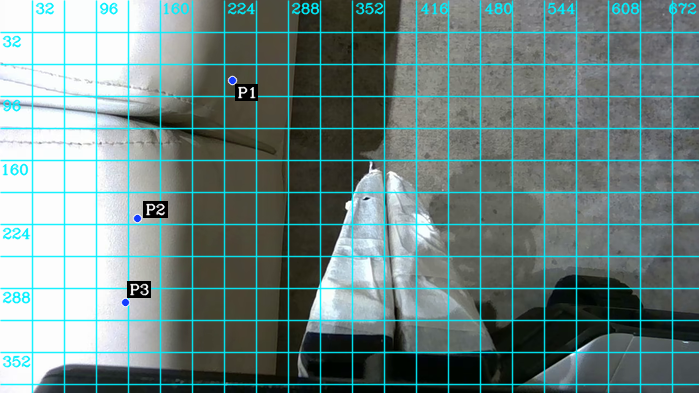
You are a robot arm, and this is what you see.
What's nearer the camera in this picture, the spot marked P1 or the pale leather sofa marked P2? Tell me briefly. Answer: The pale leather sofa marked P2 sits closer.
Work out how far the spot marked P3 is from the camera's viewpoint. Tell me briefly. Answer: Close to 6.1 in.
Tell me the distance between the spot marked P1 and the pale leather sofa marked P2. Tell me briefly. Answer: I'd say 4.1 in.
